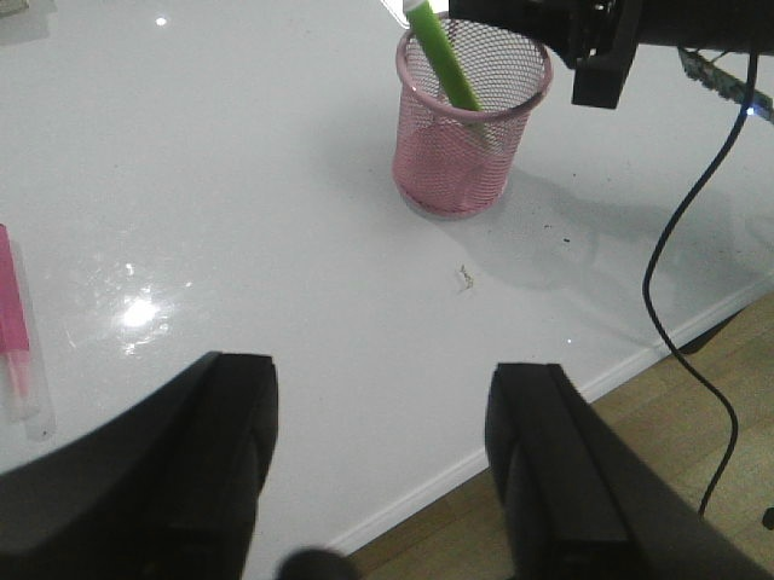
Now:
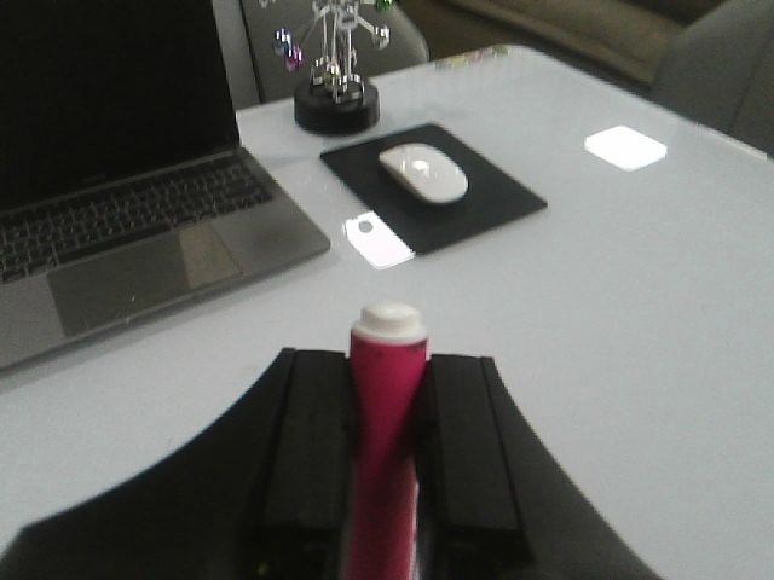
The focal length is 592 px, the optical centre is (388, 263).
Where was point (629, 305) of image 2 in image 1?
out of view
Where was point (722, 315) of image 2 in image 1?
out of view
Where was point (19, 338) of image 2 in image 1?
out of view
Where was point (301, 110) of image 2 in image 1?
out of view
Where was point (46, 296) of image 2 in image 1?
out of view
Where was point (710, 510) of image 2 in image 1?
[701, 90]
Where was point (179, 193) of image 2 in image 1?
out of view
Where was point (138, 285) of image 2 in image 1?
out of view
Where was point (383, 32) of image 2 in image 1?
out of view
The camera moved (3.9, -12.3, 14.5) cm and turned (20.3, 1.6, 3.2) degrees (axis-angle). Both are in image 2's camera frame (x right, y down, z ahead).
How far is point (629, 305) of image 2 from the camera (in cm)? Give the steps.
Same point in image 1: out of view, so can't triangulate
Depth ≈ 49.5 cm
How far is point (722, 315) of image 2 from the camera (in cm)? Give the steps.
Same point in image 1: out of view, so can't triangulate
Depth ≈ 48.7 cm
